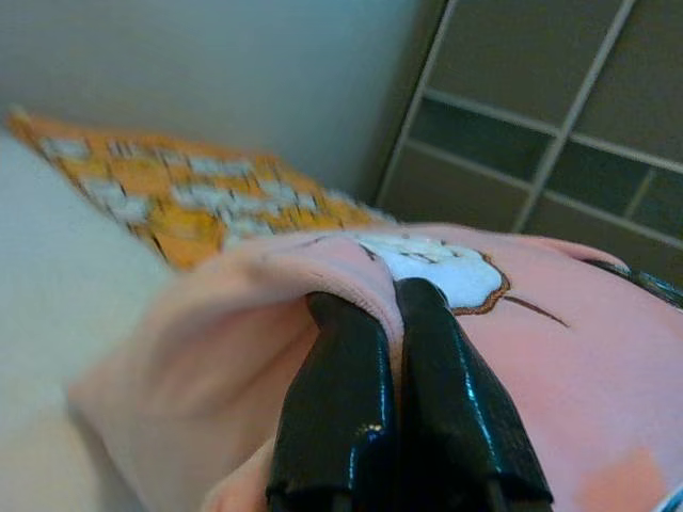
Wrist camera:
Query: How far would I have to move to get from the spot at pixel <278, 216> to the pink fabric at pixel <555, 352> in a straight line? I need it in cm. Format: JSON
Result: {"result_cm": 84.0}
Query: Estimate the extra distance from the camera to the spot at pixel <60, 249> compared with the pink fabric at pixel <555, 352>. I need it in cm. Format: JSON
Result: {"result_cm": 45.0}
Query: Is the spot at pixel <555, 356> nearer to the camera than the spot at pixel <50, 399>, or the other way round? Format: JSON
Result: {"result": "spot at pixel <555, 356>"}
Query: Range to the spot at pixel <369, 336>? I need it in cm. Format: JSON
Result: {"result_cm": 7.1}
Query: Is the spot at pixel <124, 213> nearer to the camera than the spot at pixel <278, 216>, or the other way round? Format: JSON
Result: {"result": "spot at pixel <124, 213>"}
